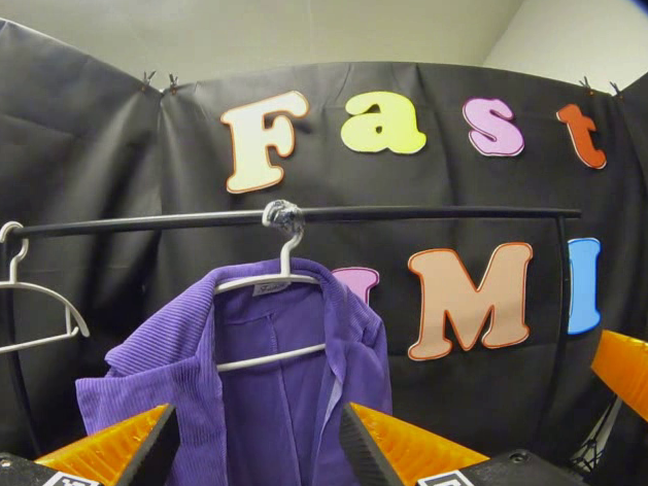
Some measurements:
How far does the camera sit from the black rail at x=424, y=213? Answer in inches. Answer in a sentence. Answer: The z-distance from the camera to the black rail at x=424, y=213 is 15 in.
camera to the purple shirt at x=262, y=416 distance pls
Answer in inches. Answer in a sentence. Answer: The picture puts the purple shirt at x=262, y=416 at a depth of 13 in.
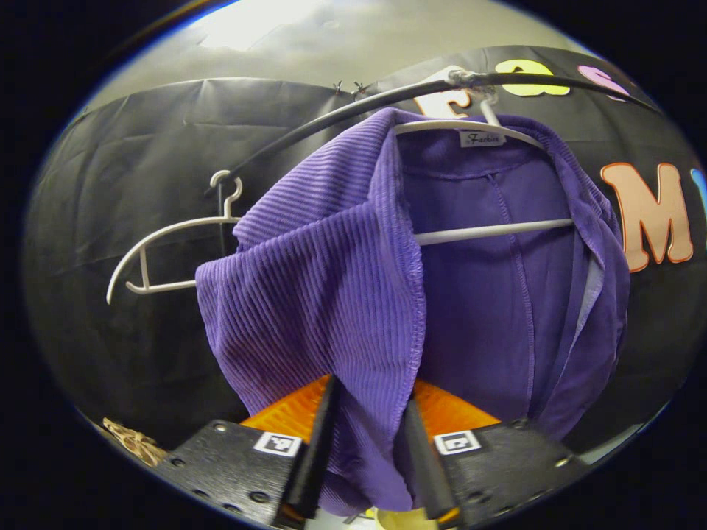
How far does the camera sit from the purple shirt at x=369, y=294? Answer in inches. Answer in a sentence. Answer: The z-distance from the camera to the purple shirt at x=369, y=294 is 4 in.
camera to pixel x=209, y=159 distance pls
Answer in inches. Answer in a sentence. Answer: The picture puts pixel x=209, y=159 at a depth of 19 in.
